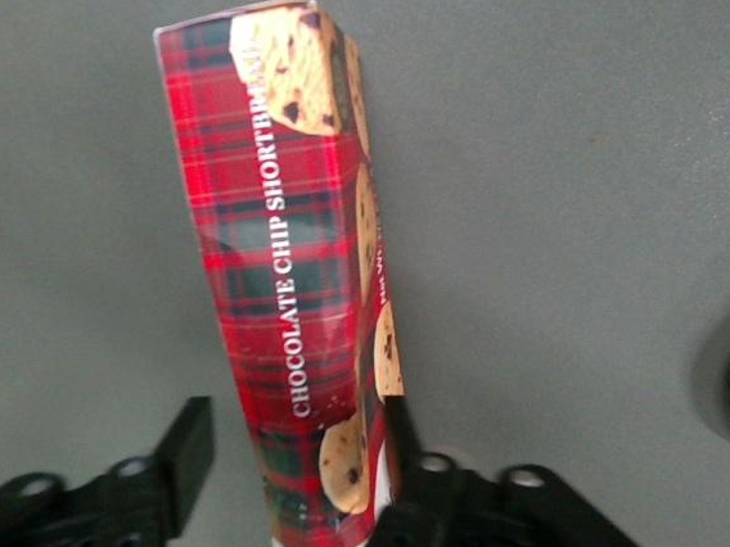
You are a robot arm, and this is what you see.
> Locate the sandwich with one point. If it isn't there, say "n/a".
n/a
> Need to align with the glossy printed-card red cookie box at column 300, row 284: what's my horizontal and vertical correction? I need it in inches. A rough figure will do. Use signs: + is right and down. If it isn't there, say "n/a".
(0, -2)
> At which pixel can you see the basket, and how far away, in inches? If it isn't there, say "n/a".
n/a
